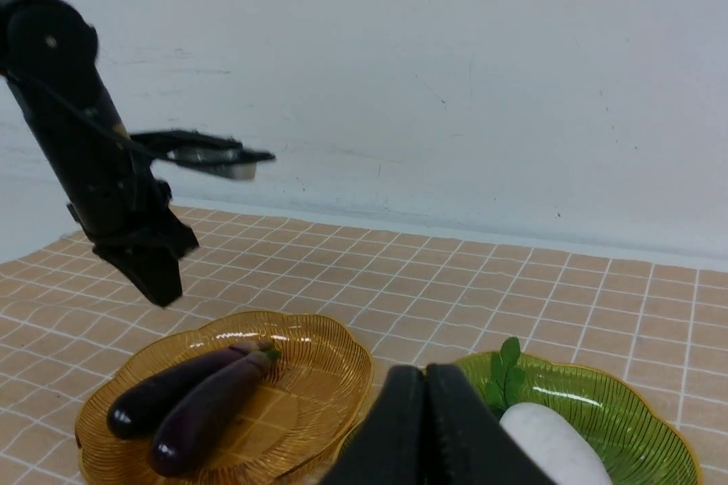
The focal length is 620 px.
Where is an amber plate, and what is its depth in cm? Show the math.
Location: (289, 428)
Endpoints: (89, 398), (364, 398)
Apparent size = 364 - 89 = 275 px
True size: about 24.5 cm
Depth = focal length * true size / apparent size = 620 * 24.5 / 275 = 55.2 cm
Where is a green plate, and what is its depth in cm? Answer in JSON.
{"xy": [645, 452], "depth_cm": 44.2}
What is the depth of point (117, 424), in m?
0.489
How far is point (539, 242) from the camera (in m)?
0.801
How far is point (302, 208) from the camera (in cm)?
96.4
